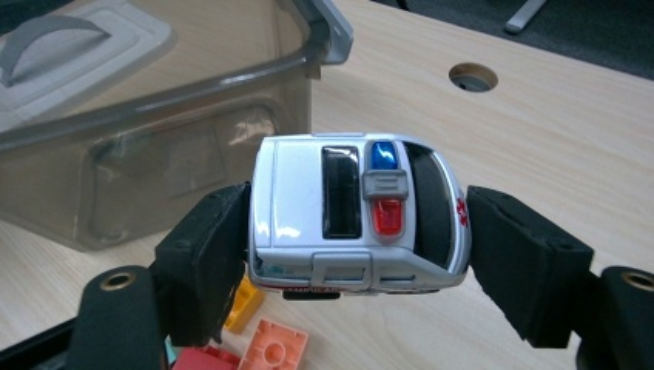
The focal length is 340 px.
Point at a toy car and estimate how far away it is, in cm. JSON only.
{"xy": [360, 222], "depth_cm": 7.9}
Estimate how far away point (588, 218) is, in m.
0.25
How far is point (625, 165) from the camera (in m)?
0.28
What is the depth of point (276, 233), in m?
0.08
